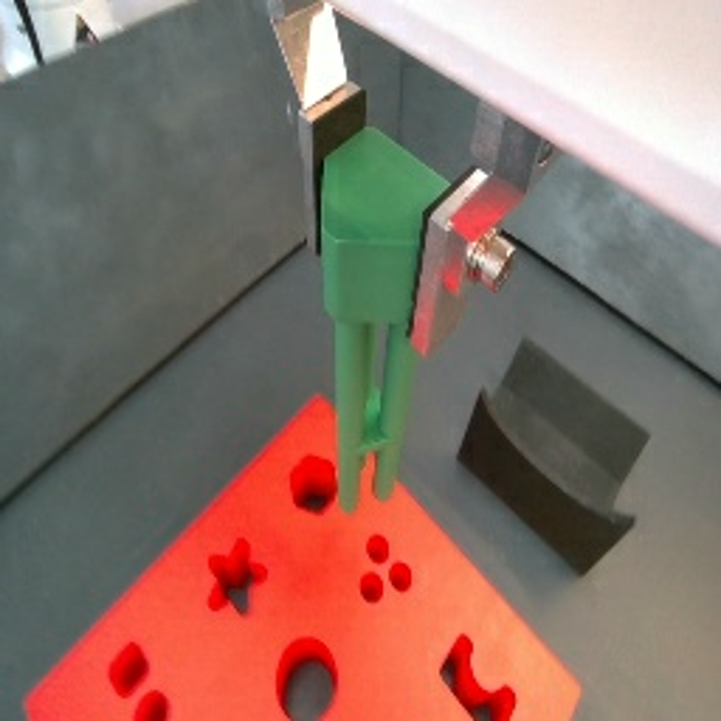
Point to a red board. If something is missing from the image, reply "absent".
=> (170, 635)
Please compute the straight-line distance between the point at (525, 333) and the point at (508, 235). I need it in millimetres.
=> Roughly 126 millimetres.
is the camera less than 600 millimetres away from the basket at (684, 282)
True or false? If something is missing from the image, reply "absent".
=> absent
